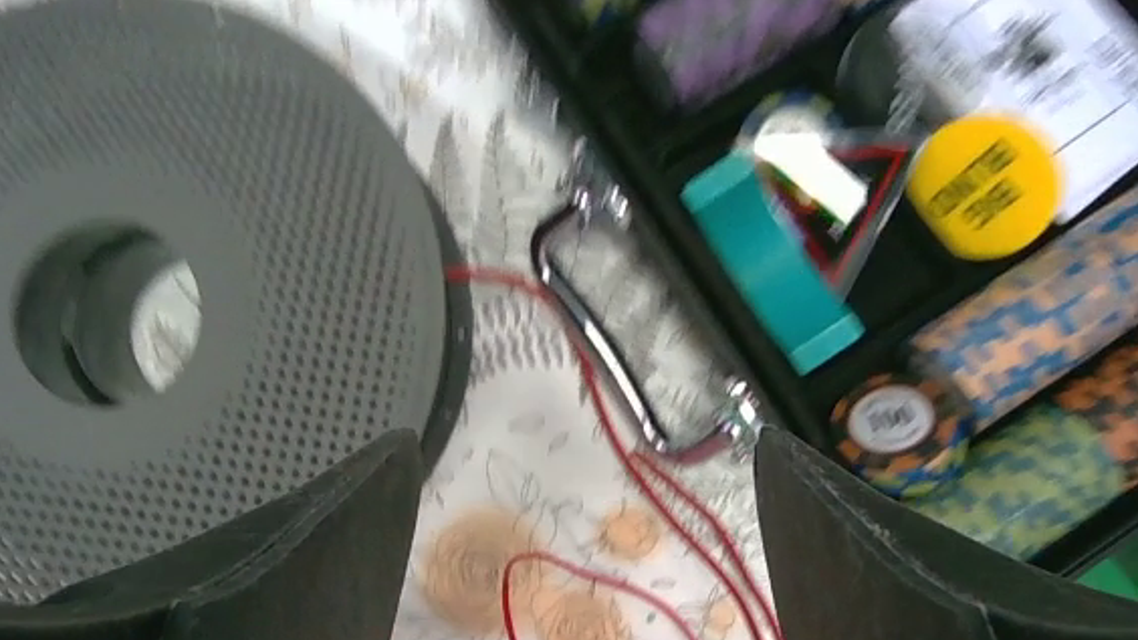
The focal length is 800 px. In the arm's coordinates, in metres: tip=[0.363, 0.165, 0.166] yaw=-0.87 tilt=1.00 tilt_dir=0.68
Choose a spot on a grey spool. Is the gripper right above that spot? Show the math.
Grey spool: at (134, 134)
Going straight down, the gripper lands at: (582, 447)
Offset right in the image ≈ -0.133 m
Offset up in the image ≈ 0.092 m
Image right, in the arm's axes = (cos(yaw), sin(yaw)) = (cos(-0.87), sin(-0.87)) = (0.645, -0.764)
Image up, in the arm's axes = (-sin(yaw), cos(yaw)) = (0.764, 0.645)
Move = offset right × image right + offset up × image up = -0.133 × (0.645, -0.764) + 0.092 × (0.764, 0.645) = (-0.015, 0.161) m
Goal = tip + move = (0.363, 0.165) + (-0.015, 0.161) = (0.348, 0.326) m
Length of the move = √((-0.015)² + 0.161²) = 0.162 m
Lined up (within 0.02 m)? 0.162 ≥ 0.02, so no
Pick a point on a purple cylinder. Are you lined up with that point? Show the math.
Purple cylinder: at (711, 33)
Going straight down, the gripper lands at: (582, 447)
Offset right in the image ≈ 0.043 m
Offset up in the image ≈ 0.134 m
Image right, in the arm's axes = (cos(yaw), sin(yaw)) = (cos(-0.87), sin(-0.87)) = (0.645, -0.764)
Image up, in the arm's axes = (-sin(yaw), cos(yaw)) = (0.764, 0.645)
Move = offset right × image right + offset up × image up = 0.043 × (0.645, -0.764) + 0.134 × (0.764, 0.645) = (0.130, 0.054) m
Goal = tip + move = (0.363, 0.165) + (0.130, 0.054) = (0.493, 0.219) m
Length of the move = √(0.130² + 0.054²) = 0.141 m
Lined up (within 0.02 m)? 0.141 ≥ 0.02, so no
